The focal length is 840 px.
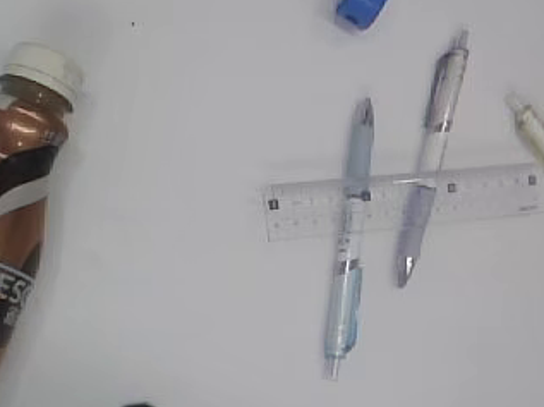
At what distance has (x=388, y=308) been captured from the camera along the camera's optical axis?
44.0 cm

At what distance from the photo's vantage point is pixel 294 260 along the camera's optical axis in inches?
16.98

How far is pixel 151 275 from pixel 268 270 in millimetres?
58

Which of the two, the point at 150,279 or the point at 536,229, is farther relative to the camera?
the point at 536,229

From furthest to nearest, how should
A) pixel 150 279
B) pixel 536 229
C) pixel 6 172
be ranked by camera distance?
1. pixel 536 229
2. pixel 150 279
3. pixel 6 172

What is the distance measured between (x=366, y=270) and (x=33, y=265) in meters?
0.167

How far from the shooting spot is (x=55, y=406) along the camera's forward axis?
1.291ft

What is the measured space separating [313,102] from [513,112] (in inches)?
4.71

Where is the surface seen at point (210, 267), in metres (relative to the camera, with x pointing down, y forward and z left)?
(0.032, 0.420, 0.030)

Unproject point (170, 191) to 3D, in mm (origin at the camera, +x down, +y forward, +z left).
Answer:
(-6, 422, 50)

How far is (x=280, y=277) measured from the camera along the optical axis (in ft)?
1.405

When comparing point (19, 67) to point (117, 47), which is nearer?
point (19, 67)

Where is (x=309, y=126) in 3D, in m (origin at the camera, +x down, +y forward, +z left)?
(-0.041, 0.445, -0.020)

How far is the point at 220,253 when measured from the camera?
42.3 cm

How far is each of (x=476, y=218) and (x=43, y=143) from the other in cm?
22.8

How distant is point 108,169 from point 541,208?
0.782 feet

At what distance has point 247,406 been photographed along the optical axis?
16.32 inches

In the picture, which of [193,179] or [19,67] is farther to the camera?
[193,179]

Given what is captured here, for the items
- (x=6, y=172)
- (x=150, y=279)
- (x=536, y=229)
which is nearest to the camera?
(x=6, y=172)

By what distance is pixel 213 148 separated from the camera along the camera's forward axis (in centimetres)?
43.1

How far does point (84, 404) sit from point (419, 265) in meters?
0.183

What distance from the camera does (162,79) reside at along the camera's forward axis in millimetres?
430

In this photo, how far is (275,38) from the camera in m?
0.448
